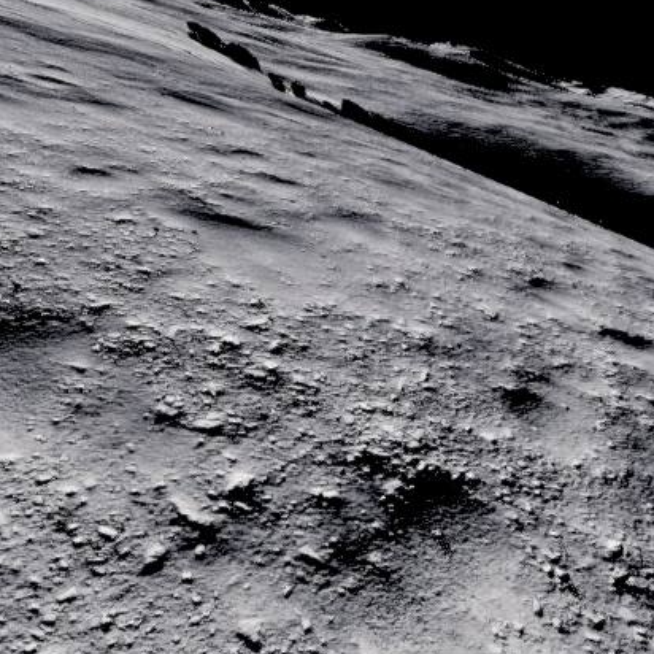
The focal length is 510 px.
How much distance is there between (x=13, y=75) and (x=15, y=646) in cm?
802

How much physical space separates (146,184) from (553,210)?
31.9ft

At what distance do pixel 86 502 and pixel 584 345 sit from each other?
4.19 meters

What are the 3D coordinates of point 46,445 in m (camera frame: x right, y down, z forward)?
(-1.11, 0.47, 1.90)

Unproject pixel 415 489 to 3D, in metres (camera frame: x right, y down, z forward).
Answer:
(0.39, 0.74, 2.35)

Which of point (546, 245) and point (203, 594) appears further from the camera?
point (546, 245)

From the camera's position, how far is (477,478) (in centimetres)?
259

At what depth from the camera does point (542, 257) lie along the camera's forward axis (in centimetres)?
679

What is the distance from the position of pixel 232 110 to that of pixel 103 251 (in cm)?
713

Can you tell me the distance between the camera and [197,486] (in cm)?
198

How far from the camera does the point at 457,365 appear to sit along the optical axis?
354 centimetres

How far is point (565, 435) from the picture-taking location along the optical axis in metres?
3.20

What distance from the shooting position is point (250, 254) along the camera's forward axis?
405cm

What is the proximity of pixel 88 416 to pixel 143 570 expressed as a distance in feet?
2.48

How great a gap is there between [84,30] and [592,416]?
1591 cm

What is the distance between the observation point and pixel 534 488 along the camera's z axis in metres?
2.67

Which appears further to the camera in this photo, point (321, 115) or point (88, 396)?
point (321, 115)

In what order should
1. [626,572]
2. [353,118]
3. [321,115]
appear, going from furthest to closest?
[353,118] > [321,115] > [626,572]

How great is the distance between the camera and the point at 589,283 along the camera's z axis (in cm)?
640

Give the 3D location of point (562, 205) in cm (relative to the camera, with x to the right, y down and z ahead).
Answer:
(3627, -1891, 8336)

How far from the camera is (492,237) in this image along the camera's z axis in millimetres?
6957

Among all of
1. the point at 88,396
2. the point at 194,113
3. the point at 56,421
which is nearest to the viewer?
the point at 56,421

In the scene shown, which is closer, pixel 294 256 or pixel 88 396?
pixel 88 396
